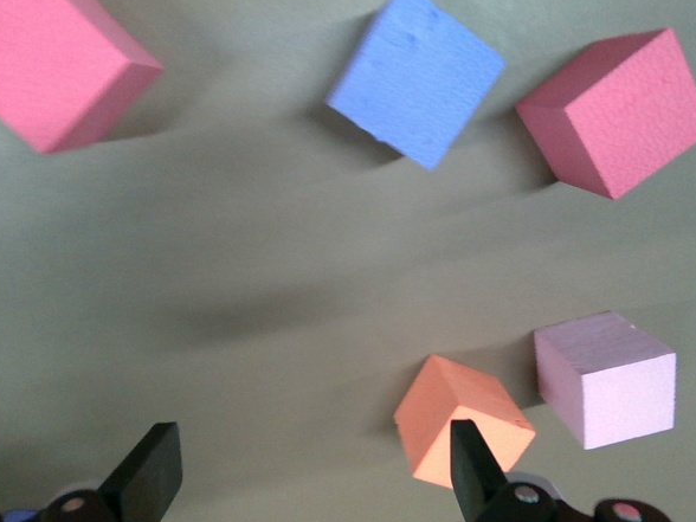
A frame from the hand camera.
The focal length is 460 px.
From the lens, the spot at pixel (79,494) is about 10.6 centimeters away.
Measured point to point, the spot at pixel (79,494) and the spot at pixel (530,504) are 10.3 centimeters apart.
Straight-line distance, the spot at pixel (543,340) to the spot at pixel (369,425): 14.1 centimeters.
The depth of the spot at pixel (530,504) is 10.0 centimeters.
From the viewpoint of this photo, the spot at pixel (161,436) is 13.5 centimeters away.
The camera is separated from the spot at pixel (488,23) by 25.8 centimeters.
The depth of the spot at pixel (369,425) is 34.5 centimeters.
As far as I can tell, the spot at pixel (533,165) is 28.8 centimeters from the camera.
